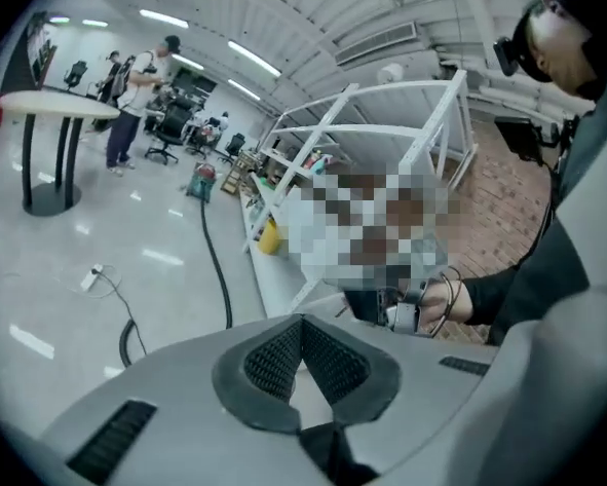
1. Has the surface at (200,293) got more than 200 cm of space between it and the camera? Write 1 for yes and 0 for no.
0
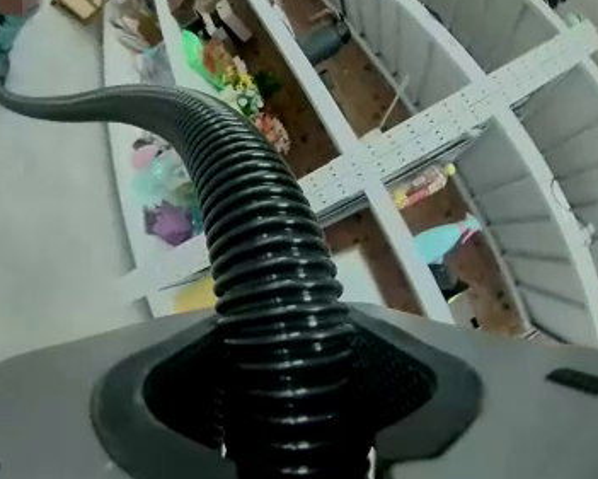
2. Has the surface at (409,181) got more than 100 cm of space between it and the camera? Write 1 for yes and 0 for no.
0
